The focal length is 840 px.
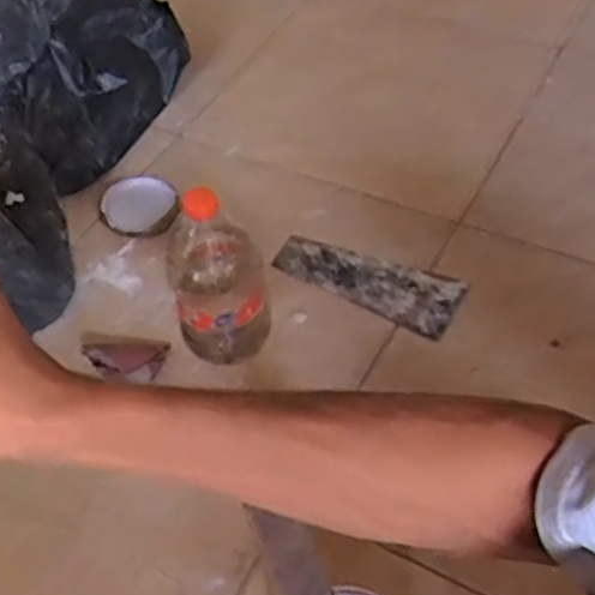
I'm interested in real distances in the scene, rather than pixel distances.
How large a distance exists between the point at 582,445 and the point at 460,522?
0.212 feet

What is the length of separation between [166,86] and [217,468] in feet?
2.984

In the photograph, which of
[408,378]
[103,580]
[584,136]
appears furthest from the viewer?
[584,136]

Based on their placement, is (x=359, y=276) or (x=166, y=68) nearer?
(x=359, y=276)

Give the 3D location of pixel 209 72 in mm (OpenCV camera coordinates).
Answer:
(-123, -314, 1162)

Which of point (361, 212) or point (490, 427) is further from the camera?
point (361, 212)

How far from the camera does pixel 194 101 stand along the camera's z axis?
1.152 meters

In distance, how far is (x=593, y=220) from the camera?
953mm

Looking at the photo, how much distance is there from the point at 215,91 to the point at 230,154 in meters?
0.096

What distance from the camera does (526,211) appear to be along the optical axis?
100.4cm

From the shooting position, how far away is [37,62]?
3.571 ft

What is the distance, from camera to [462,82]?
1096mm

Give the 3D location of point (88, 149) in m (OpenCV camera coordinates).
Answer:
(-0.265, -0.188, 1.056)

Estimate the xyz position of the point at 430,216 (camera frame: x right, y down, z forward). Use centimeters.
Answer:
(15.8, -9.7, 100.3)

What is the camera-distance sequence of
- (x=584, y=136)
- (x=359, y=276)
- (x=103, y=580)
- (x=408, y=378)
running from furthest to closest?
(x=584, y=136), (x=359, y=276), (x=408, y=378), (x=103, y=580)

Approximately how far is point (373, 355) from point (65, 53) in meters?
0.570

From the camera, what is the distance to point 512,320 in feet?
2.899

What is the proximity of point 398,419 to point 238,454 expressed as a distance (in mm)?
72

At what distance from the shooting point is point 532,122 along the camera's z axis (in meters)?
1.104

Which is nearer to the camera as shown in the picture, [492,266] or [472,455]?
[472,455]

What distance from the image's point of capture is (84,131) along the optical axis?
1.051m

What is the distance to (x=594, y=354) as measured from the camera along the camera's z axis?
33.51 inches

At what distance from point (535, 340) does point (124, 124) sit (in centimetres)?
61.2
